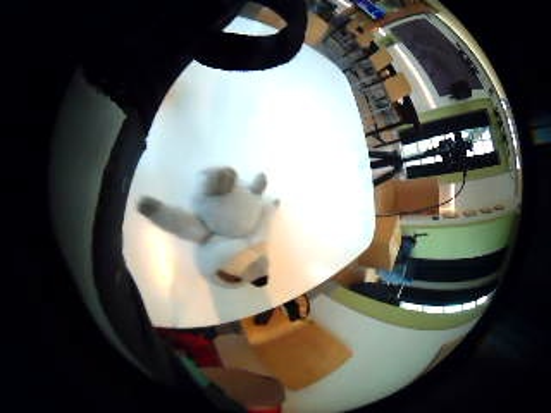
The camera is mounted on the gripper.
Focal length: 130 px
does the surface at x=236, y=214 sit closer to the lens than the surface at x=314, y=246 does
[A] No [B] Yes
[B] Yes
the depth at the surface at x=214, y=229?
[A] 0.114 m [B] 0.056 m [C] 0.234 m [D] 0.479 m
[A] 0.114 m
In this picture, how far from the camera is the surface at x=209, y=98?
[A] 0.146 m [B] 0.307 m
[A] 0.146 m
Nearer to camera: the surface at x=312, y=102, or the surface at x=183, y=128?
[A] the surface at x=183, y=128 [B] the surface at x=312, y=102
[A] the surface at x=183, y=128
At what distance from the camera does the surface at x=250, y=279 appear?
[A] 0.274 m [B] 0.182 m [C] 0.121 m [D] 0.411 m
[C] 0.121 m
